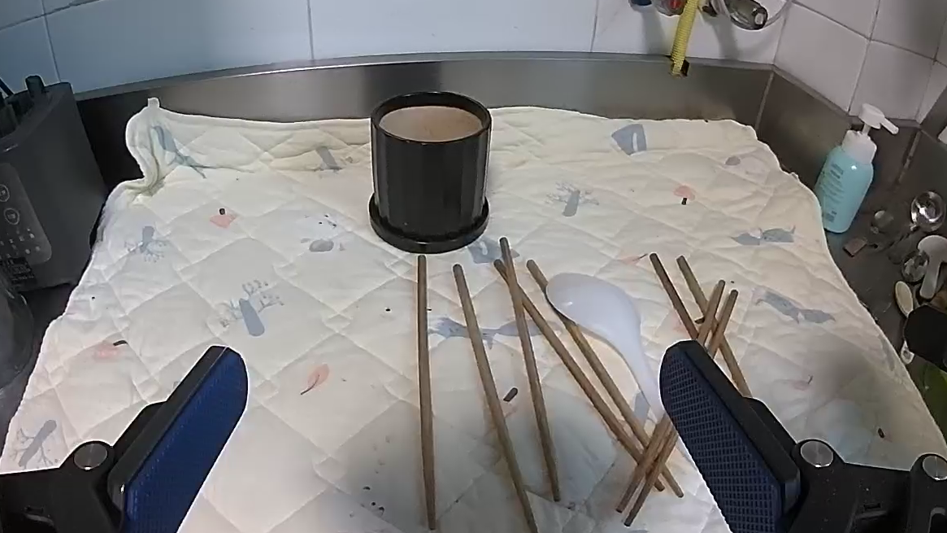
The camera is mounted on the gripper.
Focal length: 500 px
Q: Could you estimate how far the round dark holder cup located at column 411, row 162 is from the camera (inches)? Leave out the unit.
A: 15.6
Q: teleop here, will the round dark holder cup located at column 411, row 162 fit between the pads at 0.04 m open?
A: nope
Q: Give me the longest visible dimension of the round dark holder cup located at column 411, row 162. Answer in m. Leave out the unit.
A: 0.152
